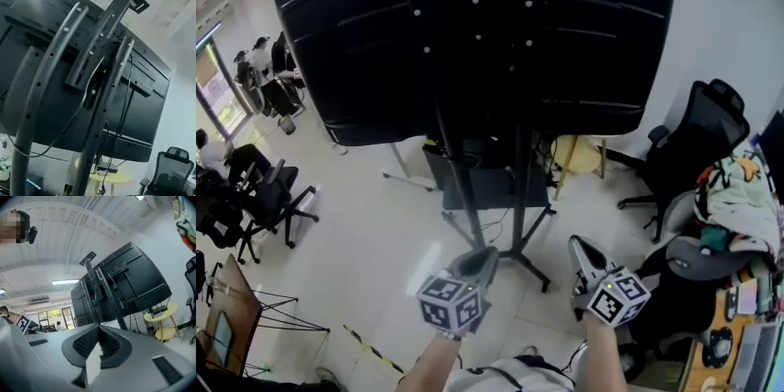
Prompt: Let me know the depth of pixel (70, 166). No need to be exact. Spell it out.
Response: One hundred twenty-three centimetres

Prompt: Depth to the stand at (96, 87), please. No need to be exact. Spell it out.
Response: Fifty-four centimetres

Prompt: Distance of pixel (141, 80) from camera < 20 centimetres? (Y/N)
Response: N

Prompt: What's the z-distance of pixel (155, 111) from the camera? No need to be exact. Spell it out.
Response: Seventy-three centimetres

